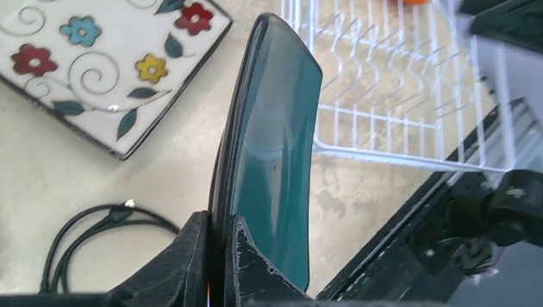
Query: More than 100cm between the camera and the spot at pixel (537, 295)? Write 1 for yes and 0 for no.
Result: 0
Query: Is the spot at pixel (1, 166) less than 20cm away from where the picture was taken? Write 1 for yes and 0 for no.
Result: 0
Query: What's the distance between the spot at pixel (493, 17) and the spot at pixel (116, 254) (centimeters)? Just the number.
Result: 38.2
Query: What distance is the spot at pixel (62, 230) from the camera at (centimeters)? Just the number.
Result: 34.8
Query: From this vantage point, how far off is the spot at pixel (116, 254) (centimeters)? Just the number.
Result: 37.4
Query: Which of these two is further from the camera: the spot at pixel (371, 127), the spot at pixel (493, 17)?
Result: spot at pixel (371, 127)
